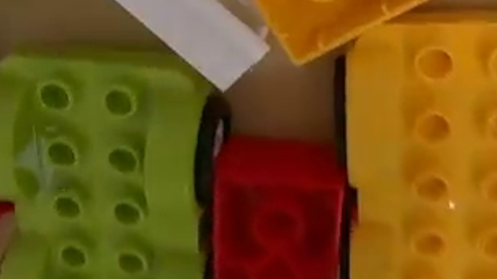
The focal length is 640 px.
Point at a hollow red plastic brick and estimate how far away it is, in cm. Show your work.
Location: (278, 188)
Opposite edges: (214, 250), (338, 261)
Apparent size = sqrt((338 - 214)**2 + (261 - 250)**2) = 124 px
Real size ~ 3.2 cm
Depth = focal length * real size / apparent size = 640 * 3.2 / 124 = 16.5 cm
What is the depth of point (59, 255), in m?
0.169
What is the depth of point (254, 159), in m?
0.164
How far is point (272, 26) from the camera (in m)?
0.143
